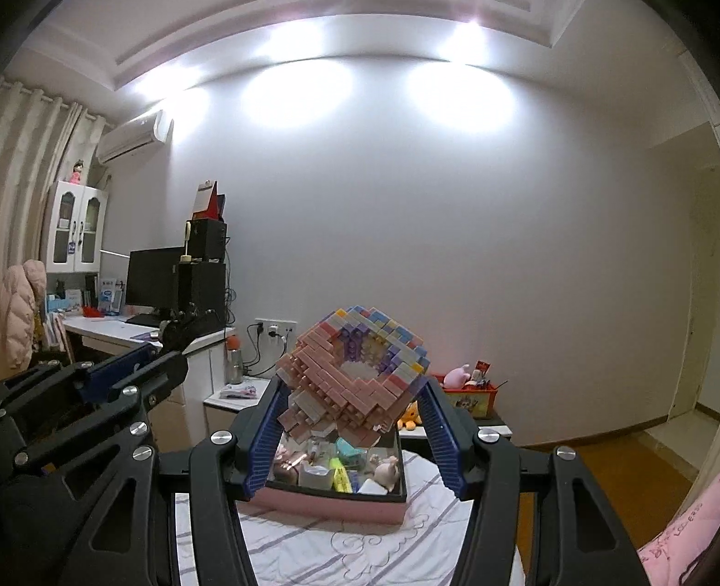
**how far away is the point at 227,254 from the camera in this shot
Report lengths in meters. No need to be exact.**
1.52 meters

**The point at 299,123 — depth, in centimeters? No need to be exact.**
147 centimeters

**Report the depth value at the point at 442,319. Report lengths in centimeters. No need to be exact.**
145 centimeters

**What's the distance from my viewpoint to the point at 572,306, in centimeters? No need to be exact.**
140 centimeters

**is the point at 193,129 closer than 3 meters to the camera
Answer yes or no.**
Yes

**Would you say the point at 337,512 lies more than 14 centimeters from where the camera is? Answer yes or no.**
Yes

